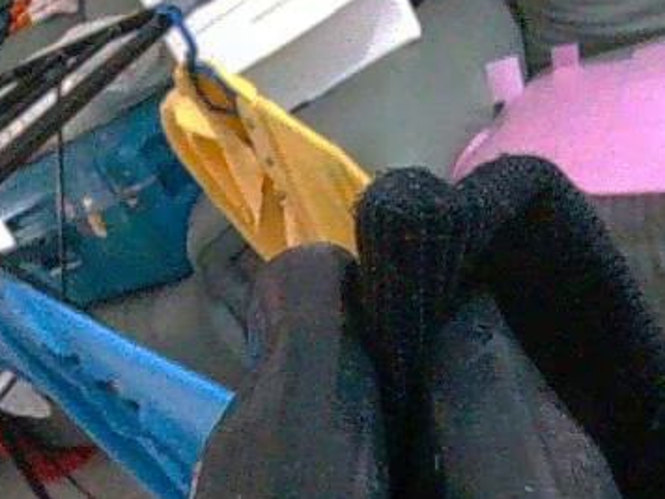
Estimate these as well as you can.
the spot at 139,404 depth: 55.2 centimeters
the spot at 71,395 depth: 57.3 centimeters
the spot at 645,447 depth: 8.9 centimeters
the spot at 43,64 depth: 78.6 centimeters
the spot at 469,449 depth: 6.0 centimeters
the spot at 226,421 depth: 6.6 centimeters
